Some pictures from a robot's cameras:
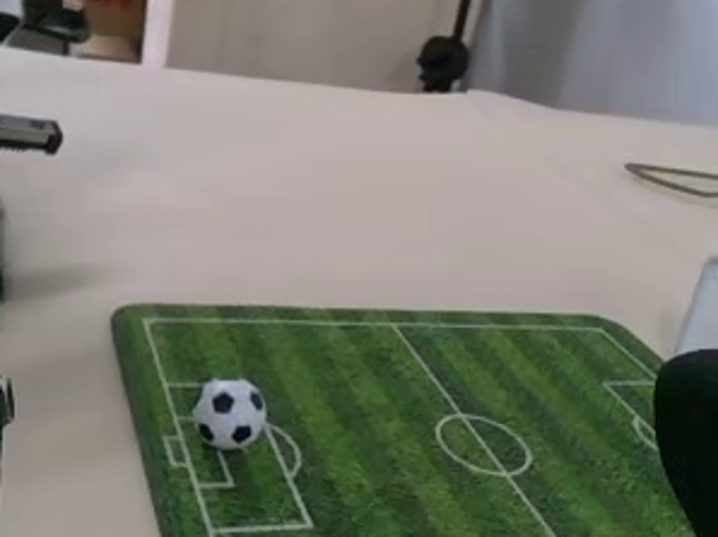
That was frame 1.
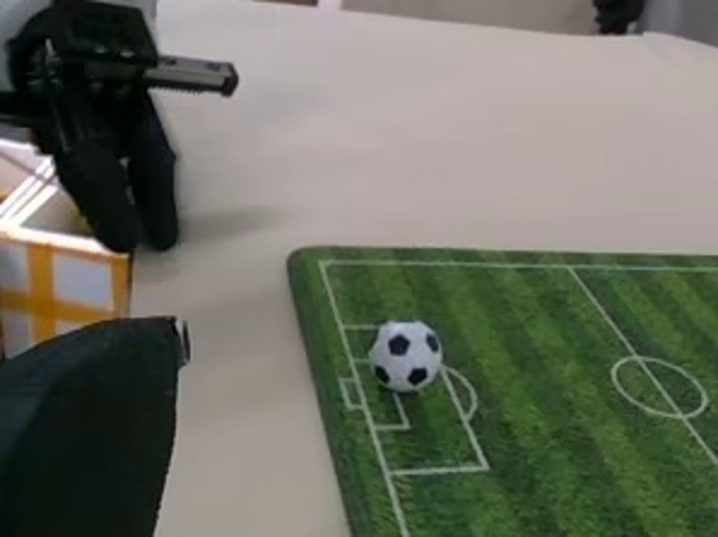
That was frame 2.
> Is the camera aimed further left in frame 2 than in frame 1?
yes
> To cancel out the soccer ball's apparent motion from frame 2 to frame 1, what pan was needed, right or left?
left
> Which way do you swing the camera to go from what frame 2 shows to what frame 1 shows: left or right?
right
